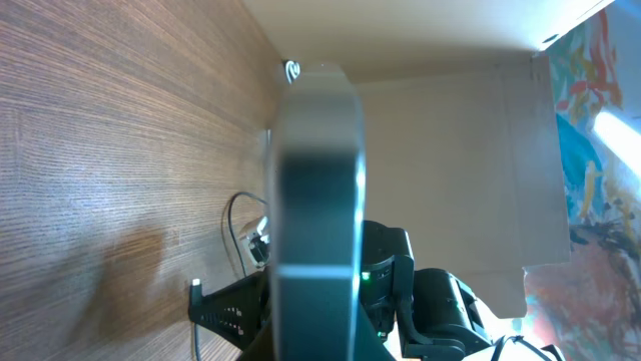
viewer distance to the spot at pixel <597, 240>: 214 cm
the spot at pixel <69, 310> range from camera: 21 cm
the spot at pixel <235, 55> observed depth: 53 cm
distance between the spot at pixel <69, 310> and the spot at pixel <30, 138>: 11 cm
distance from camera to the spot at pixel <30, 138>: 19 cm
